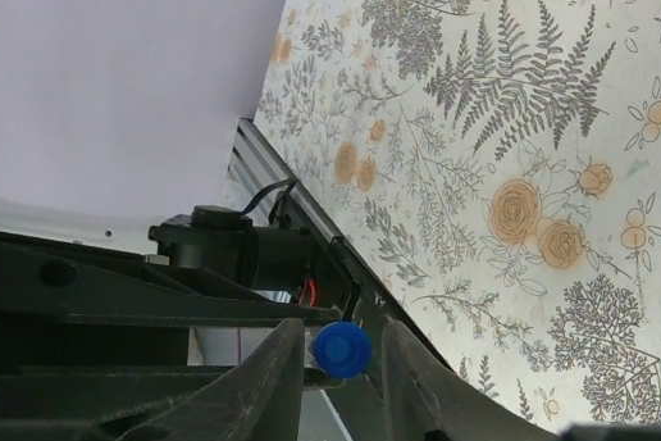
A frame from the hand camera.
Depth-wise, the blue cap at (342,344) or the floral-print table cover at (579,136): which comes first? The blue cap is closer.
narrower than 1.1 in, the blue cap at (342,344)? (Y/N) Y.
